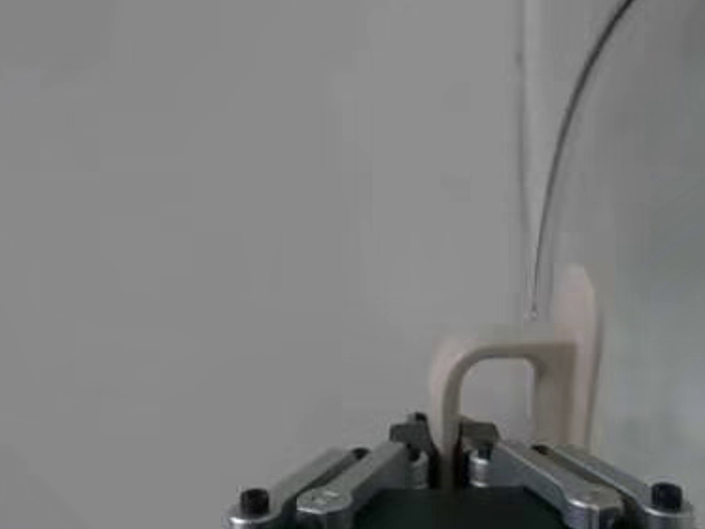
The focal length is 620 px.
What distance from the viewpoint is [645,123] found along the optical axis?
32.1 cm

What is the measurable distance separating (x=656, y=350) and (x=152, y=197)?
43.4cm

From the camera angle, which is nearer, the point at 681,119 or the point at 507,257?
the point at 681,119

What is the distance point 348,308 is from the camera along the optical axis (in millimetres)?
596

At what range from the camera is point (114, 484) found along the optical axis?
642mm

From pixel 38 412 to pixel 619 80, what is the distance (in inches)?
23.13

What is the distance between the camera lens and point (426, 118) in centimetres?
55.4

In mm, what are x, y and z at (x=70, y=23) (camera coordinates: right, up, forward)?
(-230, 197, 536)

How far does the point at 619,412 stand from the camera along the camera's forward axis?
0.389 m

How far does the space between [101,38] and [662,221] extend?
1.519ft

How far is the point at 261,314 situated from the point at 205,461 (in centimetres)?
16.9

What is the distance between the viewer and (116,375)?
0.612 meters

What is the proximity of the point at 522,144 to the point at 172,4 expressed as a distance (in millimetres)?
321

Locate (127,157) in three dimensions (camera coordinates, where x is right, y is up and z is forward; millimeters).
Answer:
(-194, 92, 562)

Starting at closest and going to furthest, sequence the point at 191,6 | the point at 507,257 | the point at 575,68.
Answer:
the point at 575,68, the point at 191,6, the point at 507,257

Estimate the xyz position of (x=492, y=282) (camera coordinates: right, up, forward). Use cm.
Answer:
(13.6, -1.7, 59.0)

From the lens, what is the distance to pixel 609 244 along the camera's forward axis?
383mm

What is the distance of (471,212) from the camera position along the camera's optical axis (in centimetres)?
57.4

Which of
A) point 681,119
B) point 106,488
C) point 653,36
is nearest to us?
point 681,119

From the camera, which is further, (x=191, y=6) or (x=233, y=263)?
(x=233, y=263)

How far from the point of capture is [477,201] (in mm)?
572

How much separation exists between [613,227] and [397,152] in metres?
0.236
